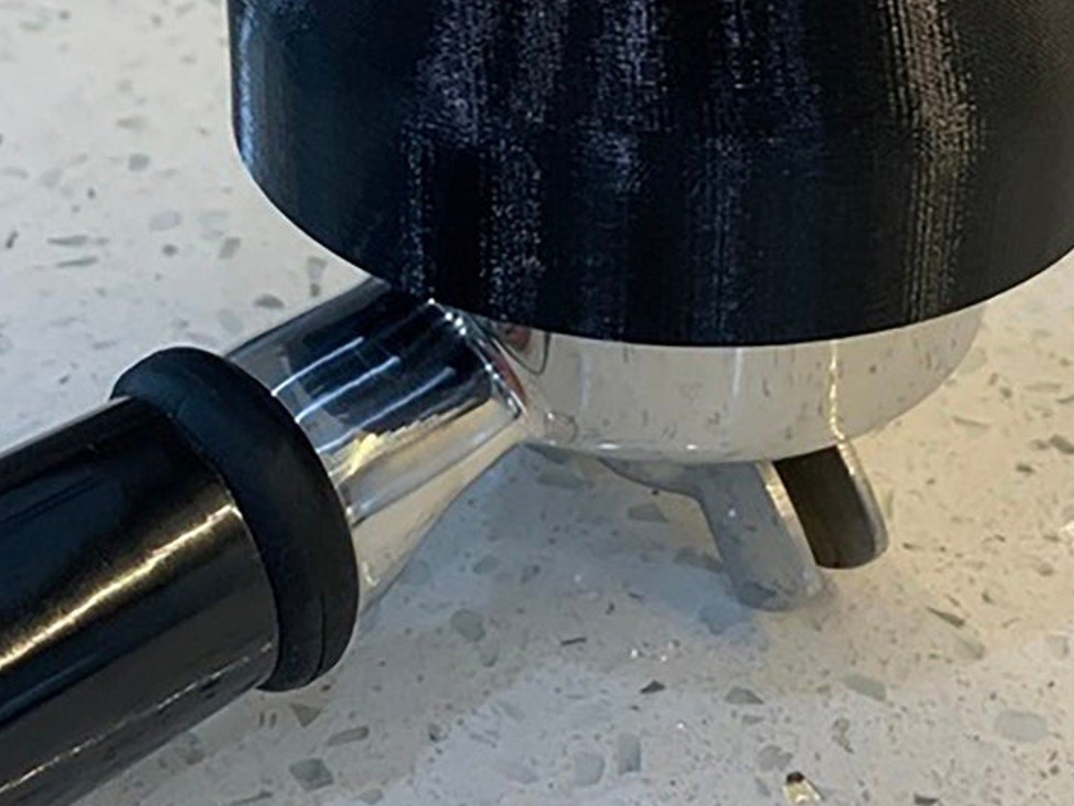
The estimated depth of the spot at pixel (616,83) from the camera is 25.5 centimeters.
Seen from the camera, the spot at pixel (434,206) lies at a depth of 26.2 centimeters.
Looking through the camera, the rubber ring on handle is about 27.4 centimeters away.
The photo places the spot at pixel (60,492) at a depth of 26.9 centimeters.
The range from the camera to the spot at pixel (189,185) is 37.4 centimeters.
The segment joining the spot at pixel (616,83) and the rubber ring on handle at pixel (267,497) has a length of 4.7 centimeters.
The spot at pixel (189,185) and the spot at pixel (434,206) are 11.6 centimeters apart.
